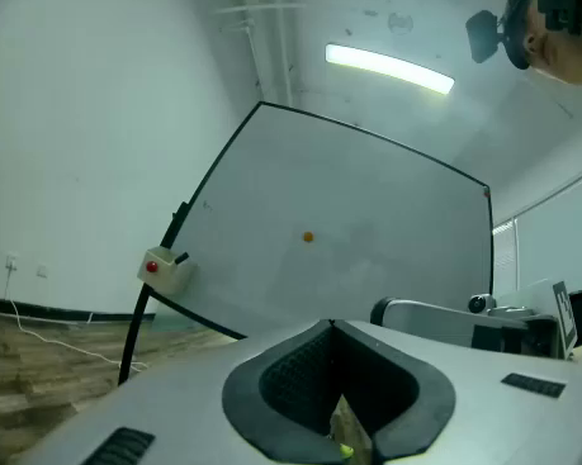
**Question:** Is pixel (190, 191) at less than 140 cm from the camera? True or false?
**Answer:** false

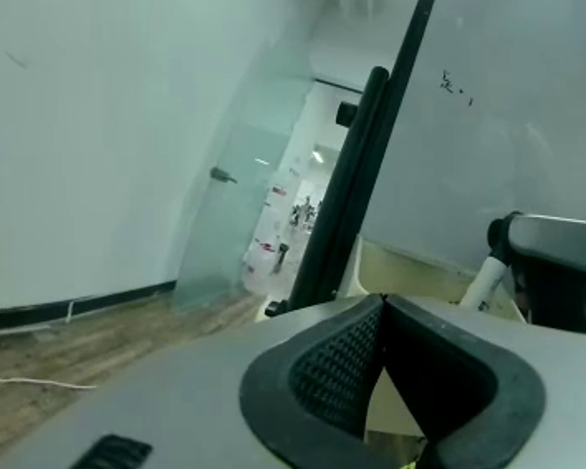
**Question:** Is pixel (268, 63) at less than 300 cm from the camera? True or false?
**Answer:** true

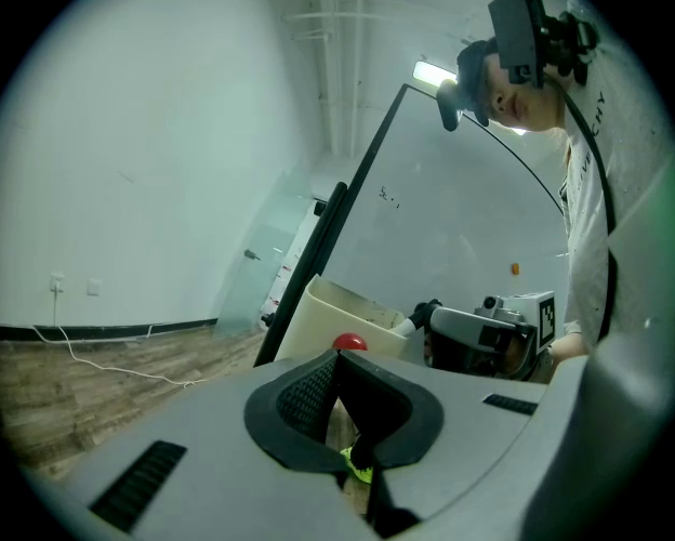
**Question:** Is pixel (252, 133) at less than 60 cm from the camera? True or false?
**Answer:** false

